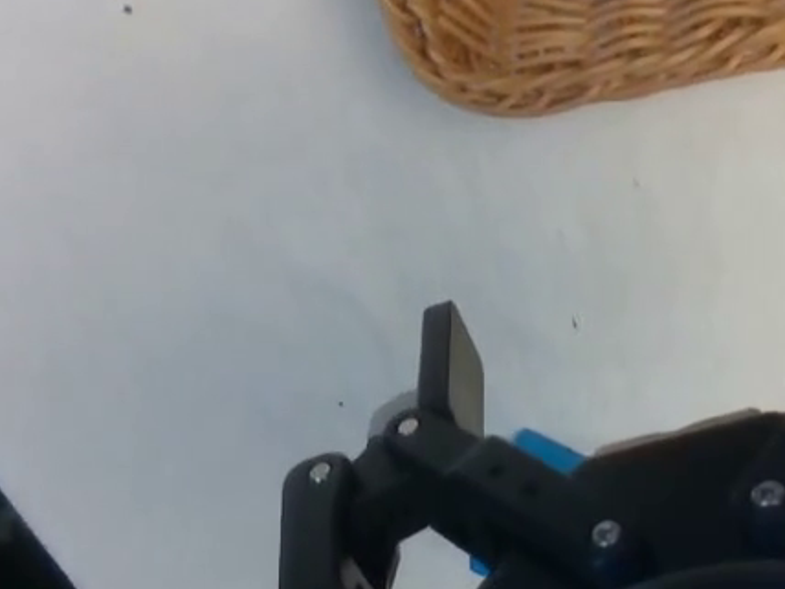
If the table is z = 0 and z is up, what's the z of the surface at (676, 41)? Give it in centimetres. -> approx. 5.4 cm
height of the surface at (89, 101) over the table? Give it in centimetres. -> approx. 0.0 cm
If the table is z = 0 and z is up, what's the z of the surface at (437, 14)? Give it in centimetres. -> approx. 5.4 cm
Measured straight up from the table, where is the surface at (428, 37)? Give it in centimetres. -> approx. 6.1 cm
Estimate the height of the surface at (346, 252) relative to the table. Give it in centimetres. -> approx. 0.0 cm
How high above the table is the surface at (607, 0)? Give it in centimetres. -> approx. 3.5 cm
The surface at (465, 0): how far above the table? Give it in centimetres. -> approx. 4.3 cm
